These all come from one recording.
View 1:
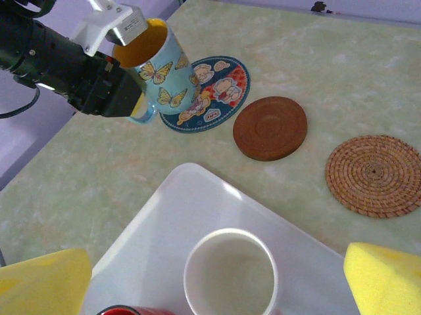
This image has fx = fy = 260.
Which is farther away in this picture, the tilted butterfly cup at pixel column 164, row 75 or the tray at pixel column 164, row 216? the tray
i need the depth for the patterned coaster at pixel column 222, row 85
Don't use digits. forty-seven centimetres
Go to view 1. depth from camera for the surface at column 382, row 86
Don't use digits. thirty-five centimetres
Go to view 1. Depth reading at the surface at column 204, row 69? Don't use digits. fifty-one centimetres
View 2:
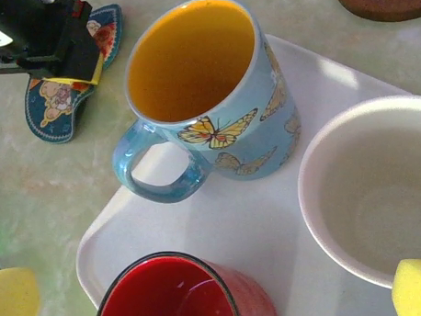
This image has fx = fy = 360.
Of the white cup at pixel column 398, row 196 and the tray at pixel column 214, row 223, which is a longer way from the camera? the tray
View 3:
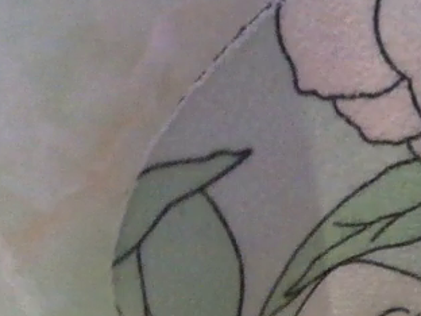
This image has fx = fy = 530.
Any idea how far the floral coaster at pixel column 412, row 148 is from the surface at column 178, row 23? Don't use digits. four centimetres
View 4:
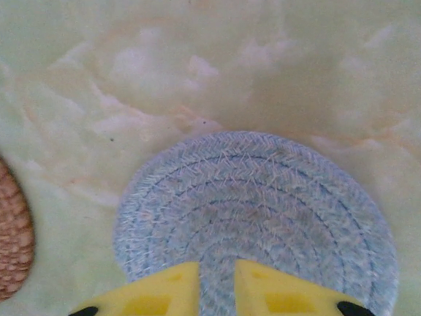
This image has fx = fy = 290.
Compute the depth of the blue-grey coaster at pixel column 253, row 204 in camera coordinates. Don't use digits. ten centimetres
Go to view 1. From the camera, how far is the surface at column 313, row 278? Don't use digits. twenty-seven centimetres
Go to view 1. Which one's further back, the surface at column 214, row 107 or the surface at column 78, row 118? the surface at column 78, row 118
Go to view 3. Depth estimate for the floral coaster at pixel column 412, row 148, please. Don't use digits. eight centimetres
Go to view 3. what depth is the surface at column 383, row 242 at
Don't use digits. eight centimetres
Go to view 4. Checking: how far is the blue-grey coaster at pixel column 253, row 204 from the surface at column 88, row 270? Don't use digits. nine centimetres
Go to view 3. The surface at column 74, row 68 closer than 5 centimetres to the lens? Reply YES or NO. NO
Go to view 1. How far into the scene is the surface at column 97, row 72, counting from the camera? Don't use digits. twenty-seven centimetres
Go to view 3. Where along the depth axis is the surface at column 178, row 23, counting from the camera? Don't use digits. nine centimetres
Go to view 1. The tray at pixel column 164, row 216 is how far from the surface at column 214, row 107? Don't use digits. twenty centimetres
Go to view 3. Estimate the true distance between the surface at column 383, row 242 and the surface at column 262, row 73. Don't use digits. three centimetres
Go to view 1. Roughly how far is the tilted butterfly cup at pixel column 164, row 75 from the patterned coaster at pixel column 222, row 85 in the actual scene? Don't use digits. sixteen centimetres
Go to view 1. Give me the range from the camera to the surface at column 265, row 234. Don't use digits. thirty-one centimetres
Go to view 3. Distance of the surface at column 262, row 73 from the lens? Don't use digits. eight centimetres
